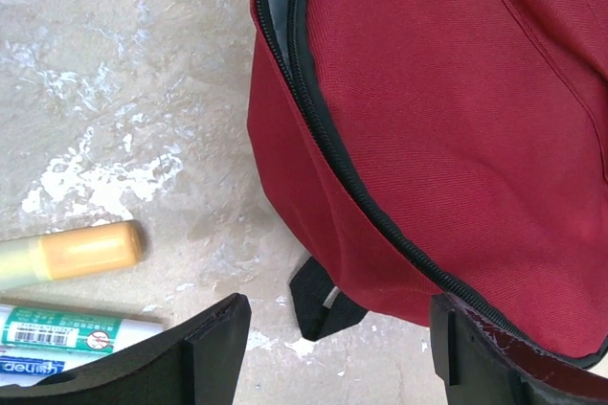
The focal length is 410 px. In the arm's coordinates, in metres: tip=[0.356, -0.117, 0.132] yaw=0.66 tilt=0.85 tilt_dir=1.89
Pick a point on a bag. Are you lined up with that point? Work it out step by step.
Bag: pixel (493, 138)
Spot straight below the gripper: (286, 266)
Gap right in the image ~ 0.115 m
Gap up in the image ~ 0.078 m
Image right, in the arm's axes = (cos(yaw), sin(yaw)) = (cos(0.66), sin(0.66)) = (0.790, 0.613)
Image up, in the arm's axes = (-sin(yaw), cos(yaw)) = (-0.613, 0.790)
Move = gap right * image right + gap up * image up = 0.115 * (0.790, 0.613) + 0.078 * (-0.613, 0.790) = (0.043, 0.132) m
Target = tip + move = (0.356, -0.117) + (0.043, 0.132) = (0.399, 0.015) m
Distance to move = sqrt(0.043**2 + 0.132**2) = 0.139 m
Lined up (within 0.02 m)? 0.139 >= 0.02, so no
